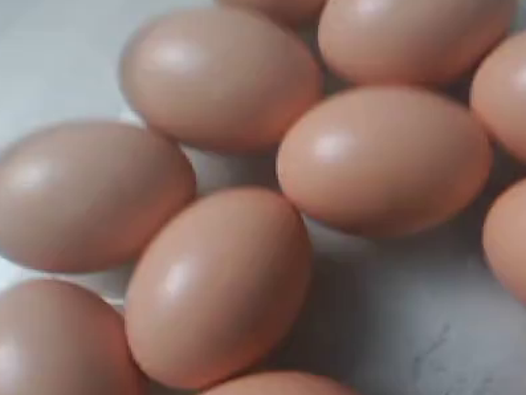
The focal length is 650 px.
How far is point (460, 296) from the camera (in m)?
0.191
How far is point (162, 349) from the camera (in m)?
0.155
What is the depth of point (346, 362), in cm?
19.1
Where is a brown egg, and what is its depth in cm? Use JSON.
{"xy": [74, 199], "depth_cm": 16.2}
